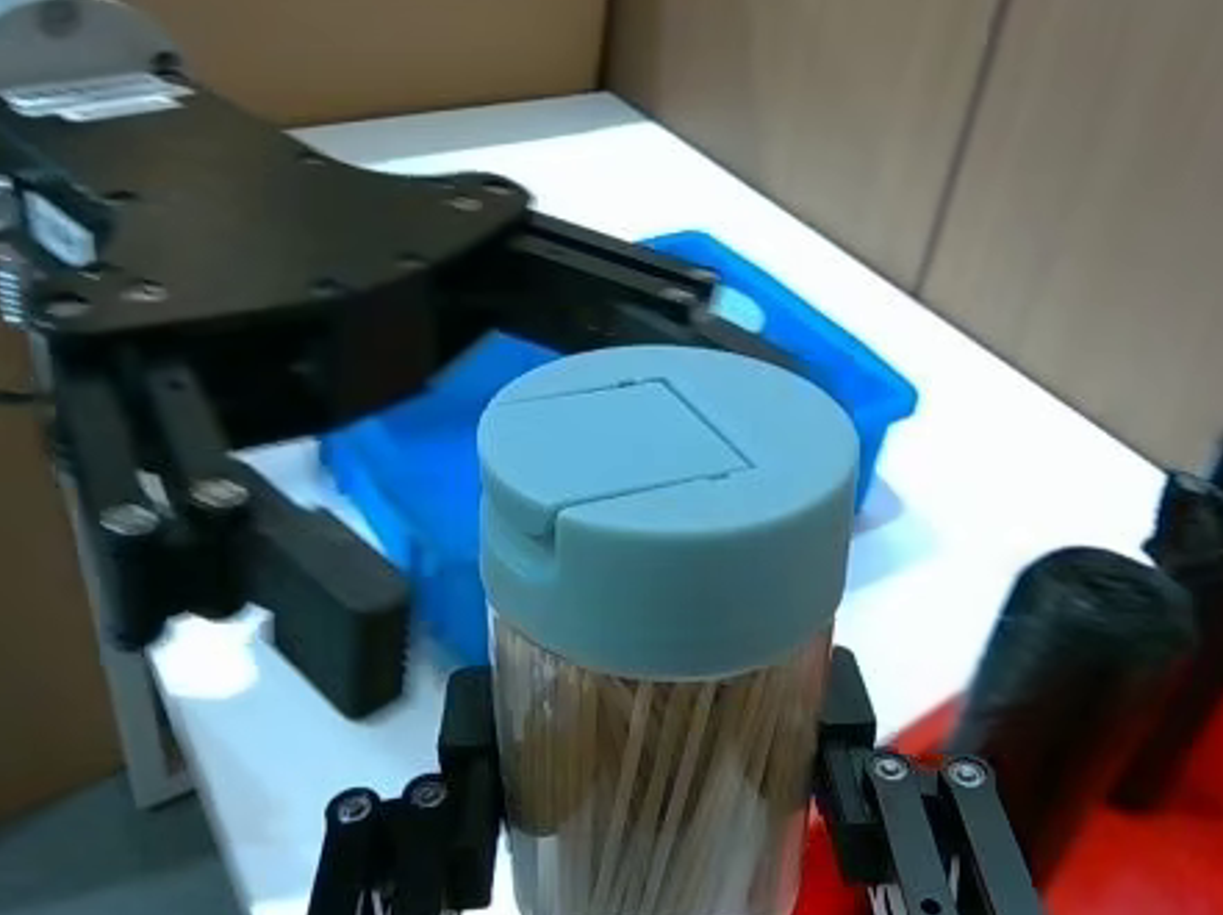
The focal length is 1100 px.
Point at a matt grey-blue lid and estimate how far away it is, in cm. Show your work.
Position in the image: (666, 506)
Opposite edges: (483, 512), (852, 512)
Span in the image = 852 - 483 = 369 px
Real span ≈ 4.2 cm
Depth = focal length · real span / span in the image = 1100 · 4.2 / 369 = 12.5 cm
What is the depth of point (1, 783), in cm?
98.2
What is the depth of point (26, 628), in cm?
90.6
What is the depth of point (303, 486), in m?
0.507
